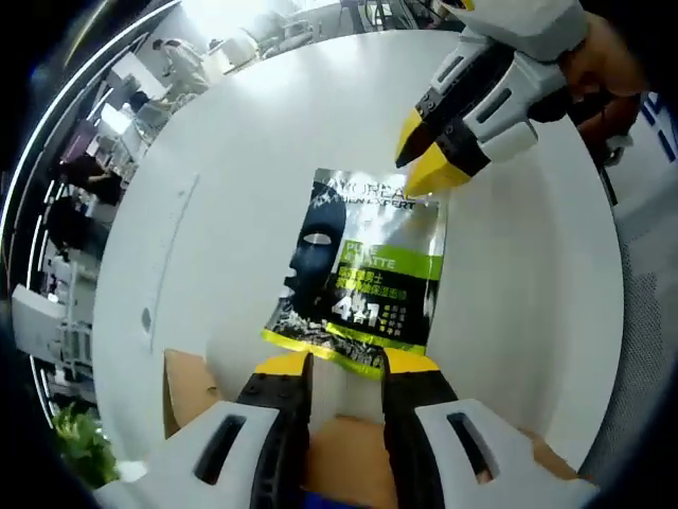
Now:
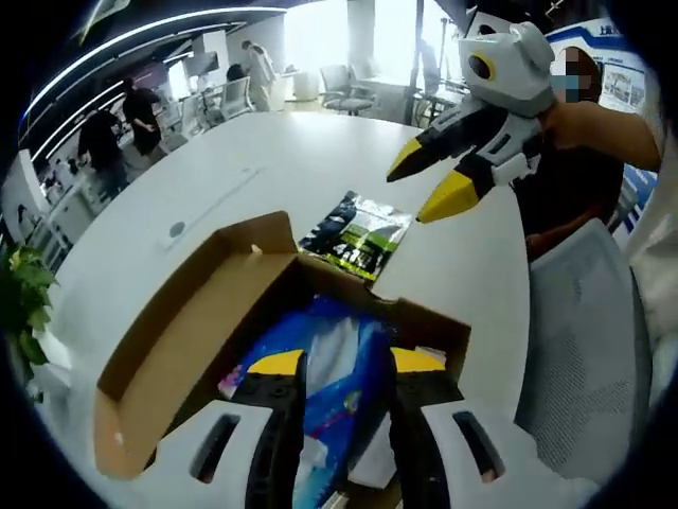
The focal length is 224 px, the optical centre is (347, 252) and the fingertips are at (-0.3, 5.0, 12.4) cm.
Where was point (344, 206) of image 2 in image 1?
[320, 203]
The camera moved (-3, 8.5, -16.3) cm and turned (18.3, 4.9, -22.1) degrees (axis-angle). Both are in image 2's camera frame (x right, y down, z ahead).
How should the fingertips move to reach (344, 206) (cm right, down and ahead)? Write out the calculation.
Same point in image 1: (320, 203)
Lens distortion: small
Corrected for the turn = (320, 203) rotated by (-18.3, -4.9, 22.1) degrees = (308, 263)
Disparity in y = 263 - 206 = 57 px
Pixels from centre = 263 - 252 = 11 px
Depth = (focal length * move down - pixels from centre * move ahead) / disparity = (224 * 8.5 - 11 * (-16.3)) / 57 = (1904 - (-179.3)) / 57 = 2083.3 / 57 = 36.5 cm
Right of the camera: about -0.4 cm
Down from the camera: about -7.7 cm
Offset = (right, down, depth) - fingertips = (-0.4, -7.7, 36.5) - (-0.3, 5.0, 12.4) = (-0.1, -12.7, 24.1) cm
Is that point where the fingertips would close? no
